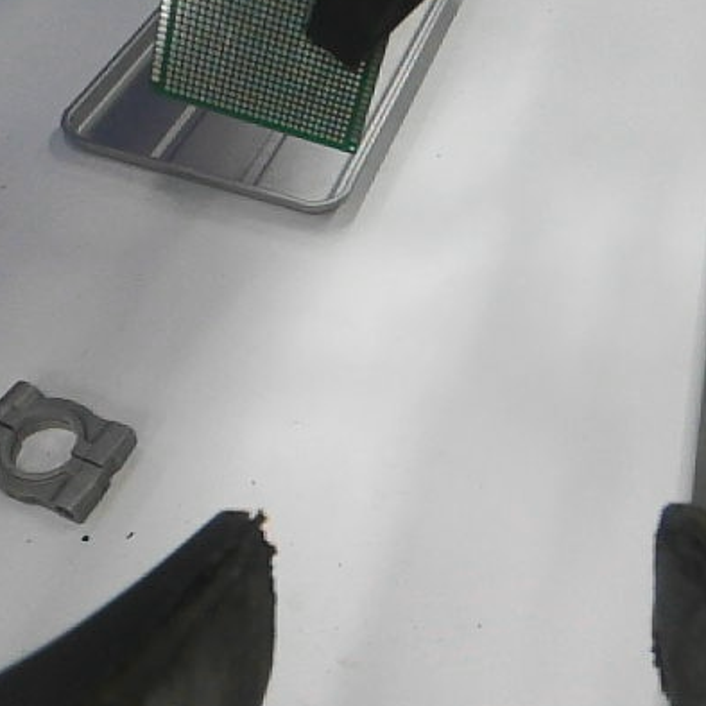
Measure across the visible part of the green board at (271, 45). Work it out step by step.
Actual size ≈ 8.0 cm
Opposite edges: (160, 18), (377, 72)
Apparent size = sqrt((377 - 160)^2 + (72 - 18)^2) = 224 px
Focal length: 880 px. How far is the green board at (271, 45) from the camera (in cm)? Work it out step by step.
Depth = focal length * actual size / apparent size = 880 * 8.0 / 224 = 31.4 cm
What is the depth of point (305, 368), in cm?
37.0
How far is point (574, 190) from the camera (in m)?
0.456
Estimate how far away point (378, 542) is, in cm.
32.6
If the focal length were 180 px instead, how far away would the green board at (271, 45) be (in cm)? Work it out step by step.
Depth = focal length * actual size / apparent size = 180 * 8.0 / 224 = 6.4 cm
